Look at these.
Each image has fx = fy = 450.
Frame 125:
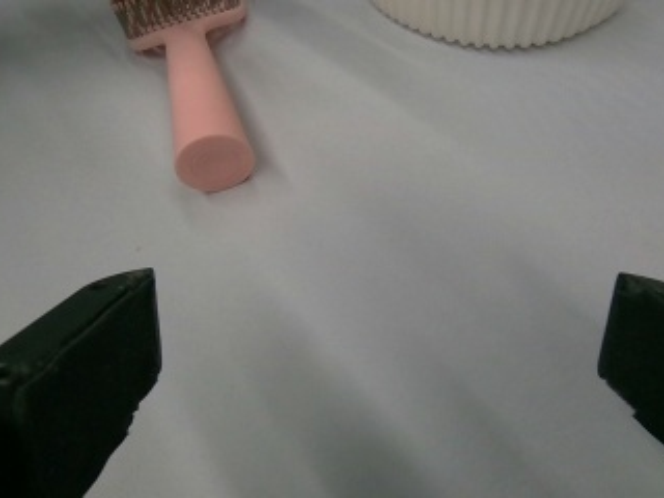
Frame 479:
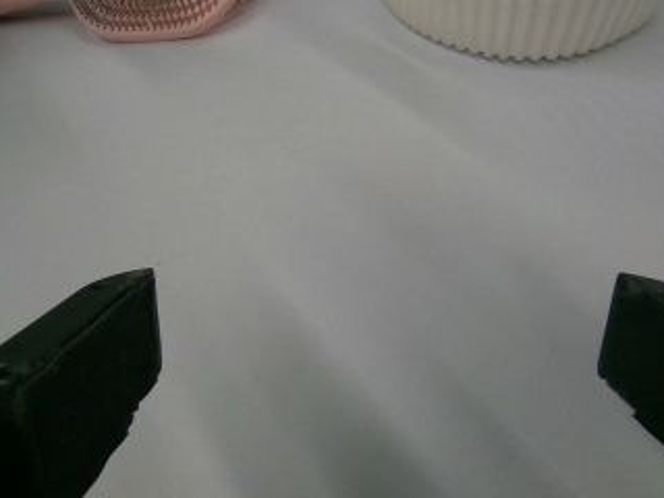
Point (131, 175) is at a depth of 210 mm.
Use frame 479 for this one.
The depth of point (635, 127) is 178 mm.
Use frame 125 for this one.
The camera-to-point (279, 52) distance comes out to 239 mm.
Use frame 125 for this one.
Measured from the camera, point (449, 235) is 162 mm away.
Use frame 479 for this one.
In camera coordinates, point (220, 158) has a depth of 206 mm.
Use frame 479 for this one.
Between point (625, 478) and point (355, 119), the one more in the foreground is point (625, 478).
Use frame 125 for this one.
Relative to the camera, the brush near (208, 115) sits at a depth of 178 mm.
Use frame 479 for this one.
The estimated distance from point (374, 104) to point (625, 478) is 168 mm.
